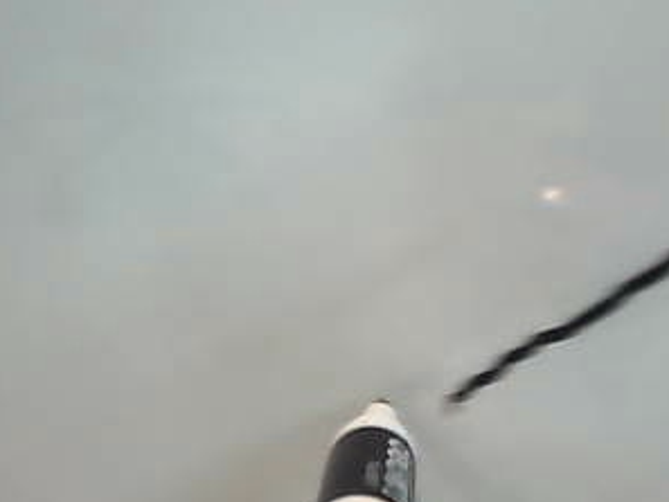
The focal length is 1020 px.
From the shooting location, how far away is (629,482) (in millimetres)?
168

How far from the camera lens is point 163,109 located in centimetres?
23.0

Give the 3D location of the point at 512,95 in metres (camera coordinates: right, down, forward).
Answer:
(0.028, -0.024, 0.159)

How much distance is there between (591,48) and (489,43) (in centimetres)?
1.9

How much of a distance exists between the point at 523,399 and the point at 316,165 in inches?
2.36

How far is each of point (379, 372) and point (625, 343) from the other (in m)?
0.060

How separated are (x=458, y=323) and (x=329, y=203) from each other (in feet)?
0.117

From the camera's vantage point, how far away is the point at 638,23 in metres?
0.139

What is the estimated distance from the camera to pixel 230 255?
230mm

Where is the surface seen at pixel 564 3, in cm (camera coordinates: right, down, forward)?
(3.3, -3.6, 14.7)

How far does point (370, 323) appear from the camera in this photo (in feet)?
0.667

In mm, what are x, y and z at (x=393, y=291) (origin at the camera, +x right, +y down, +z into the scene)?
(11, 8, 195)

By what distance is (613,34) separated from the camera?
142mm

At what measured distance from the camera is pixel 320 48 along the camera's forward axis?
7.35 inches

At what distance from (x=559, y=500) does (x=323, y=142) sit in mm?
79

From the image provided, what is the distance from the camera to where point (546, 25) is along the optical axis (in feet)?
0.492

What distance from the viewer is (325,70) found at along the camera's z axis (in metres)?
0.188
